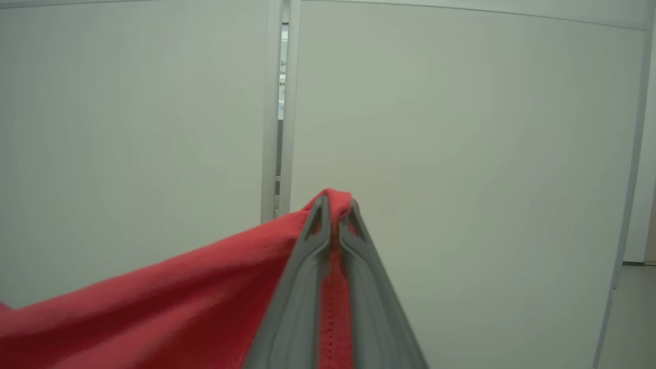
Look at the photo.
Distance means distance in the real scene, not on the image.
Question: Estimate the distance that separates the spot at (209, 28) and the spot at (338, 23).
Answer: 366 millimetres.

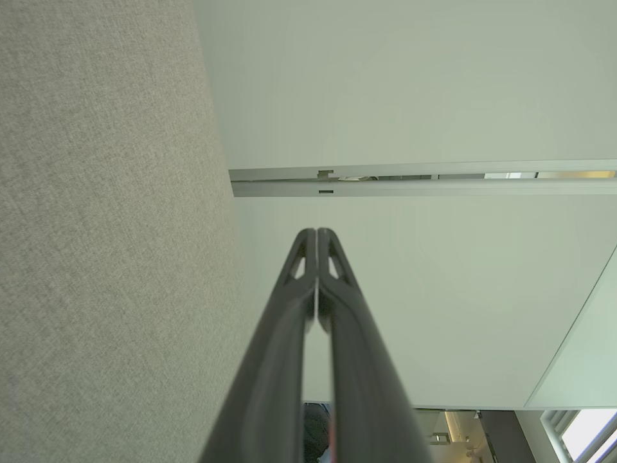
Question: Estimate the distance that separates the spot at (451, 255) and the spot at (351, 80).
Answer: 524 millimetres.

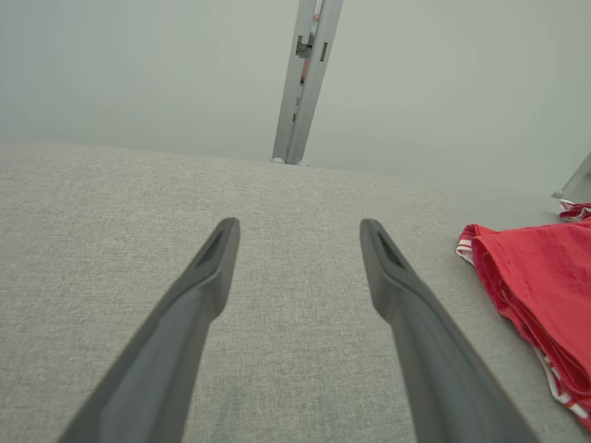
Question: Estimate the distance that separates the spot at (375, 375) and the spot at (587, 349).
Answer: 167 millimetres.

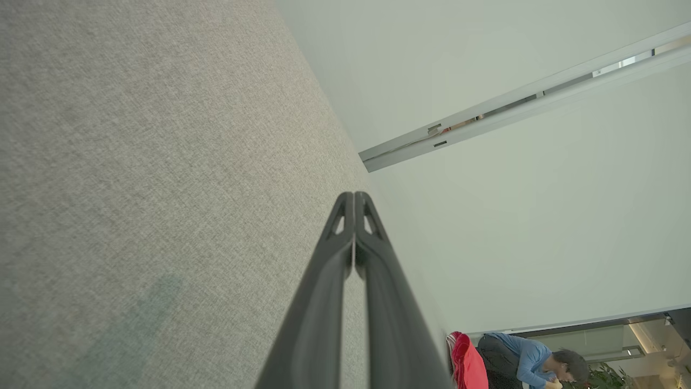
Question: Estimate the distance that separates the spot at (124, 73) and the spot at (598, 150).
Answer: 947 millimetres.

